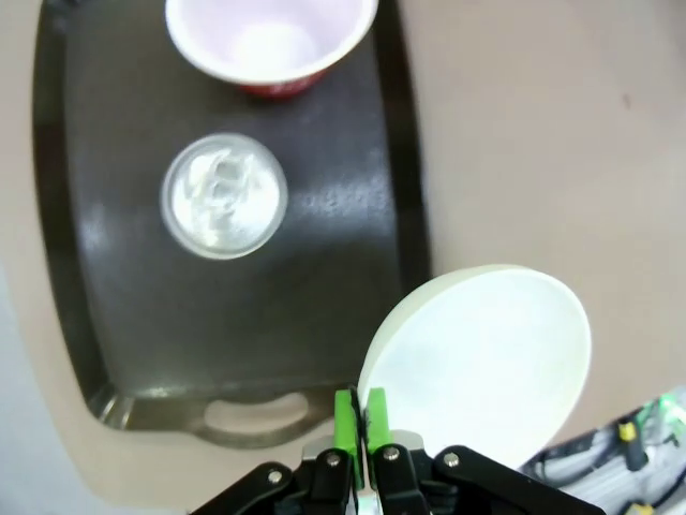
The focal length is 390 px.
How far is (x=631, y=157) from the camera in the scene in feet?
1.028

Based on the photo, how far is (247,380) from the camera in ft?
0.918

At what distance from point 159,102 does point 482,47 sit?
0.260m

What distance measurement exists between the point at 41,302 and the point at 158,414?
12.9 cm

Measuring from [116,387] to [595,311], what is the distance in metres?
0.441

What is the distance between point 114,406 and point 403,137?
30.7 centimetres

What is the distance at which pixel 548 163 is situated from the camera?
30.0 cm

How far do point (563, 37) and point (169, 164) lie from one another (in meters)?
0.373

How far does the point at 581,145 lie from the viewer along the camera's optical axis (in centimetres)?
30.4

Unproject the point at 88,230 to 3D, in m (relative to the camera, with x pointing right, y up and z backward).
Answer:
(-0.178, 0.026, -0.243)

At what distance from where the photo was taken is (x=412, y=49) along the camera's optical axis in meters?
0.265

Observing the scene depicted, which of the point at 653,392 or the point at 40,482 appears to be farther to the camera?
the point at 653,392

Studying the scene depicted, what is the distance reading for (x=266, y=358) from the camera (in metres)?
0.281

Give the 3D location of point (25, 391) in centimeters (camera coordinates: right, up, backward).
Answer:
(-26.5, -10.7, -24.5)

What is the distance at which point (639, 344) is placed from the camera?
0.349 m

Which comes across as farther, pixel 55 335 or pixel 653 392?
pixel 653 392

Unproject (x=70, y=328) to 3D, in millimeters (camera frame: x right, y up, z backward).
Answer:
(-202, -48, -247)

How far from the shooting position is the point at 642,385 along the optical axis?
1.181 feet

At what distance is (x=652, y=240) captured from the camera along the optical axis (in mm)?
330

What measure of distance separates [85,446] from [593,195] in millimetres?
516
